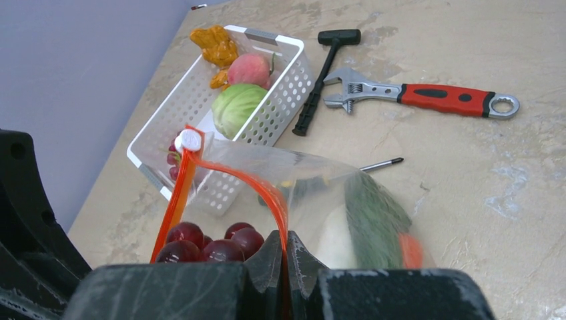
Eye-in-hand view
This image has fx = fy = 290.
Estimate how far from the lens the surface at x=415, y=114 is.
I'd say 38.6 cm.
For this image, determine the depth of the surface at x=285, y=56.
Roughly 47.1 cm from the viewpoint.
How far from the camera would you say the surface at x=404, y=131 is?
38.2 cm, roughly.
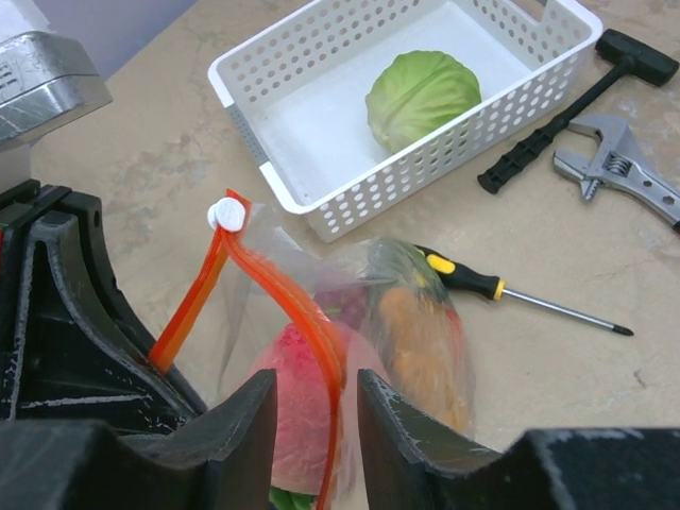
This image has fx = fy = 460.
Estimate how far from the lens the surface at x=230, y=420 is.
I'd say 9.0 cm.
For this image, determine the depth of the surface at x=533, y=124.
Roughly 44.5 cm from the viewpoint.
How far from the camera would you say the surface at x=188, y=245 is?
47.6 cm, roughly.
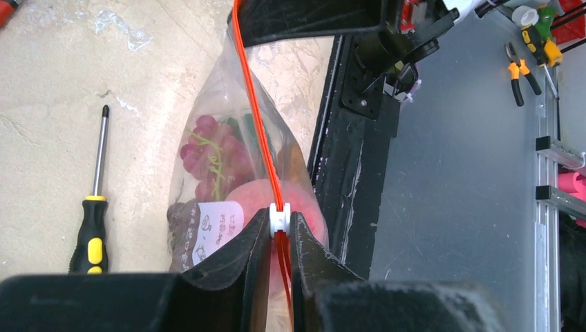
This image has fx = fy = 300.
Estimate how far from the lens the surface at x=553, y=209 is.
I'd say 64.2 cm.
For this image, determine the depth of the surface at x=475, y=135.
Roughly 57.0 cm from the viewpoint.
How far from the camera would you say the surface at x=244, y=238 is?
10.3 cm, roughly.
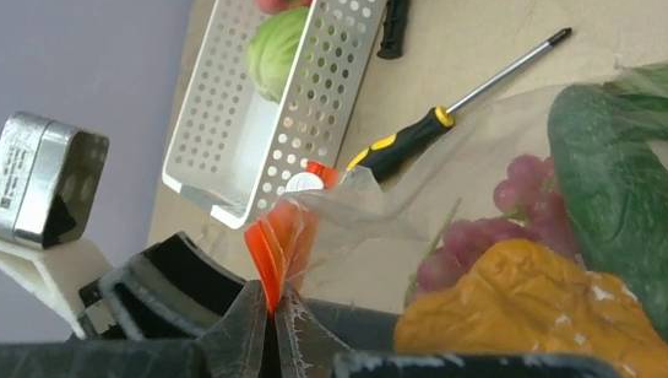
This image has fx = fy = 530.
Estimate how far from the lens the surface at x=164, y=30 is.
I'd say 87.6 cm.
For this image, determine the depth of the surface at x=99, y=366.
Roughly 3.3 cm from the viewpoint.
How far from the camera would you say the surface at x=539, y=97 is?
36.3 cm, roughly.
